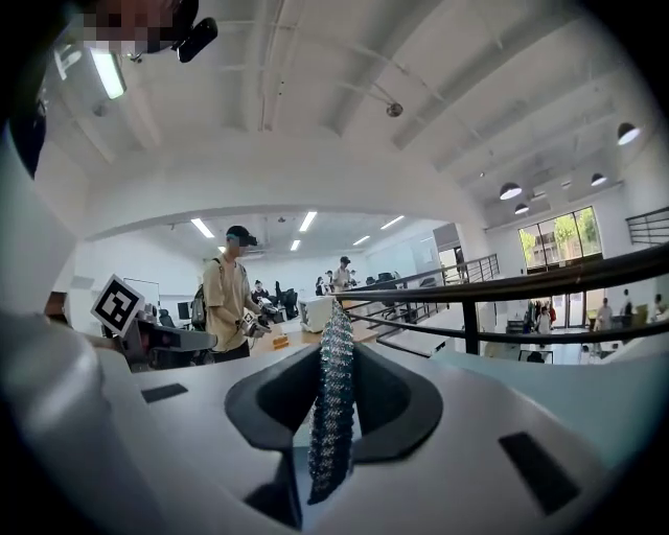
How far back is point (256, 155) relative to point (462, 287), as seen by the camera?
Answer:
about 3.7ft
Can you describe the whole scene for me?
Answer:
This is a wide fisheye view of a bright, white indoor space with hanging lamps, dark railings and a large window on the right. A gripper in the foreground has a long, bumpy item between its jaws. Several people are in the background, including one standing on the left with a cap and a backpack.
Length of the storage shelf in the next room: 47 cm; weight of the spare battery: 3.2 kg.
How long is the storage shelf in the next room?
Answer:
The storage shelf in the next room is 47 cm long.
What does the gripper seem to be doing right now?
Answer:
It seems to be holding a long, textured, glittery item between its dark jaws.
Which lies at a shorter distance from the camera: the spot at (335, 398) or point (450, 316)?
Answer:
the spot at (335, 398)
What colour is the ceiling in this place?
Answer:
The ceiling is white.
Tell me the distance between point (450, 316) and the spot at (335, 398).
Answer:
about 11.9ft
